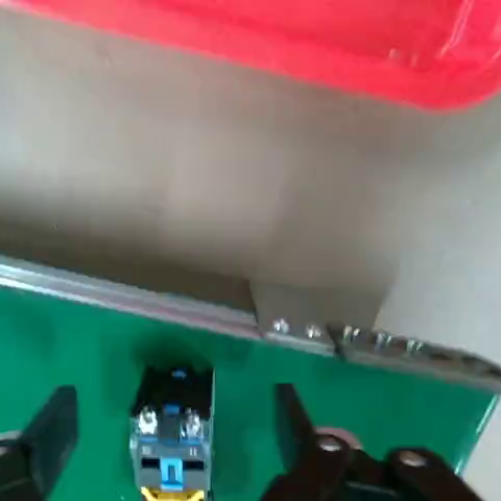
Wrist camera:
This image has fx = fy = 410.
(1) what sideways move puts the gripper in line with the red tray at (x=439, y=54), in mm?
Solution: right by 127
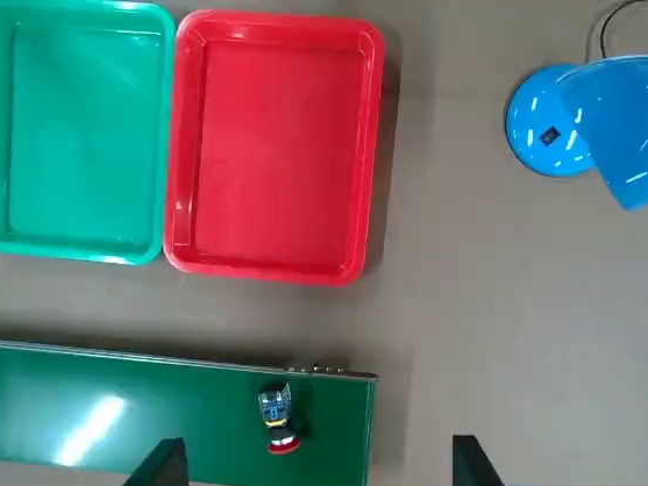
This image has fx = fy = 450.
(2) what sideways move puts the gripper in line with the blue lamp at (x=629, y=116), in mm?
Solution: right by 187
